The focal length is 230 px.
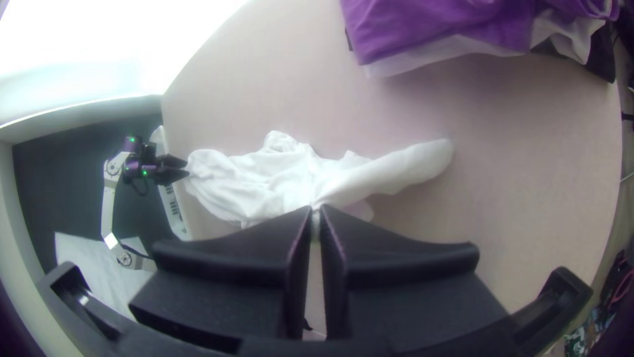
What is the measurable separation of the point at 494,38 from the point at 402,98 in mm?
133

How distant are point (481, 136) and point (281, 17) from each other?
12.97 inches

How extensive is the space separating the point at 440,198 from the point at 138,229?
4.901 feet

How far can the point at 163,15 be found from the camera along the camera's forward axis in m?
0.432

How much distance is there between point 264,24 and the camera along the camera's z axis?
0.342 meters

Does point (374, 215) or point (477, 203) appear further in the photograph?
point (374, 215)

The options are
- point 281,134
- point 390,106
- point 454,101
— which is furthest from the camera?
point 281,134

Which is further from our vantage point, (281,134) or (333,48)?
(281,134)

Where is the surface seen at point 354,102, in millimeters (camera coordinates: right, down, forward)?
(46, -62, 277)

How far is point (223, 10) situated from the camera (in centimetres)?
51.4

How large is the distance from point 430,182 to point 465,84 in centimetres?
11.6

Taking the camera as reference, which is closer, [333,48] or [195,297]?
[195,297]

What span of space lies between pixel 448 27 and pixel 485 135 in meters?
0.126

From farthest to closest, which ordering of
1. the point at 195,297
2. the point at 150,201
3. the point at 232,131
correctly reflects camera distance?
1. the point at 150,201
2. the point at 232,131
3. the point at 195,297

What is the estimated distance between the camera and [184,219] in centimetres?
81.5

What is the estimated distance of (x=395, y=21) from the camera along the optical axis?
146 mm

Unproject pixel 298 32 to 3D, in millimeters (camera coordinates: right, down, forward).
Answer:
(-28, -177, 303)

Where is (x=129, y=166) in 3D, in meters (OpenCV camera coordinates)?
(-0.518, 0.042, 0.465)

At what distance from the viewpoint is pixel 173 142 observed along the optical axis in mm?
721

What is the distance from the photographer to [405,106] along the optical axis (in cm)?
23.9

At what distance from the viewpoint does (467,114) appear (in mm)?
198

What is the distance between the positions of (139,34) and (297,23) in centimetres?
55.9

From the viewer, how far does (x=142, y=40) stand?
1.629 ft
